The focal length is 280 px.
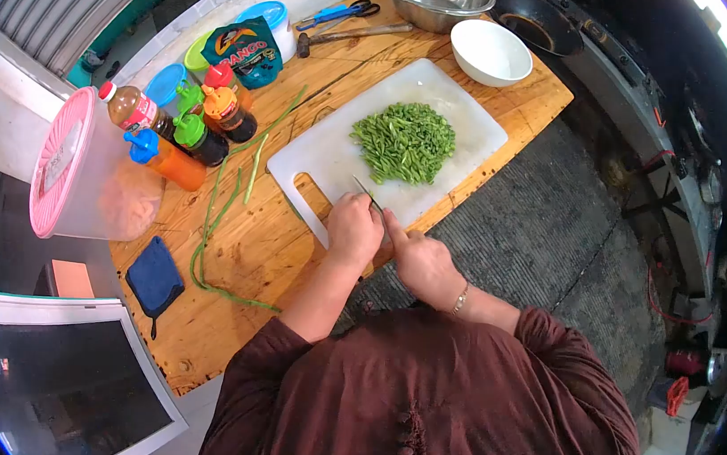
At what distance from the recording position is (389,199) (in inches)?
17.73

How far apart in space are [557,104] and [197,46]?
81.4 centimetres

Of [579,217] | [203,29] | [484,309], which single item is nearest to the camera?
[484,309]

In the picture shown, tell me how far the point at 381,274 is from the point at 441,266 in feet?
0.585

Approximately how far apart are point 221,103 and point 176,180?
164 millimetres

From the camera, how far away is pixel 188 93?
383 millimetres

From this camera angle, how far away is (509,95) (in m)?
0.479

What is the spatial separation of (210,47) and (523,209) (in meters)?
1.447

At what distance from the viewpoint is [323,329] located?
35.2 centimetres

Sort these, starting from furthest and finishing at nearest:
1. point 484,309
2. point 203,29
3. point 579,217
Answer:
point 579,217 > point 203,29 > point 484,309

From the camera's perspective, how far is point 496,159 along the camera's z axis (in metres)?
0.458

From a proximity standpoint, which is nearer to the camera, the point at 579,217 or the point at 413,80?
the point at 413,80

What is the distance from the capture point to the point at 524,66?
1.322ft

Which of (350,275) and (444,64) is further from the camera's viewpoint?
(444,64)

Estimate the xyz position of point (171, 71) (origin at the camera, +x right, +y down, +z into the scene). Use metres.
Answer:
(-0.404, -0.323, 0.399)

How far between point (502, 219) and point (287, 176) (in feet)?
3.732

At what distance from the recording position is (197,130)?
38.2 cm

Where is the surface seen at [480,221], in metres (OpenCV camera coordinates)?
(0.570, -0.024, 1.248)

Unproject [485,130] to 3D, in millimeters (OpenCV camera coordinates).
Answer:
(232, -180, 459)

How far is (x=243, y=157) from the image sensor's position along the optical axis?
1.587ft

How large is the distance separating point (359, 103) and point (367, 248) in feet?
0.938

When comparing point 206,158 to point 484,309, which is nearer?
point 484,309

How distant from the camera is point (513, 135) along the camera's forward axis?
46.0 cm
